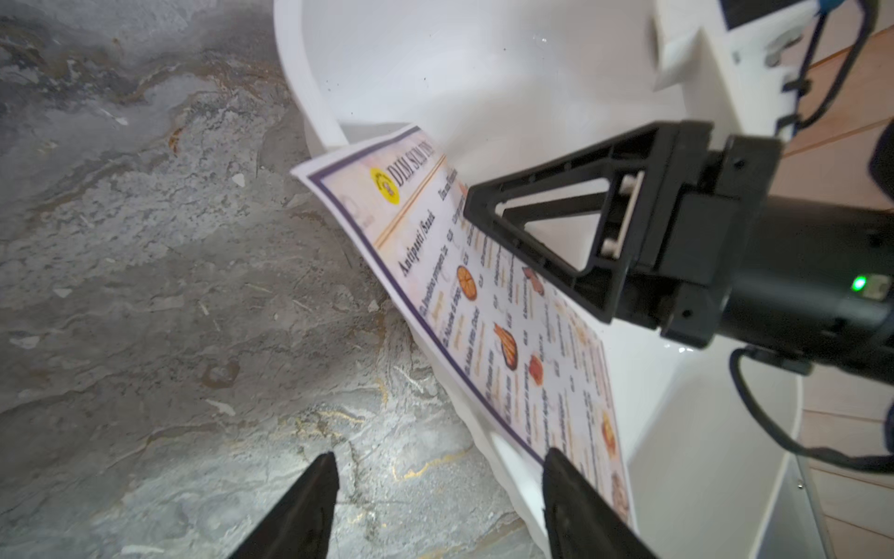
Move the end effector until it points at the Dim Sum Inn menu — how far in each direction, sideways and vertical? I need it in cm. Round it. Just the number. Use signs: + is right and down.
[4, 0]

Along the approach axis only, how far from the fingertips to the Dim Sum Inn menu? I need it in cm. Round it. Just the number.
5

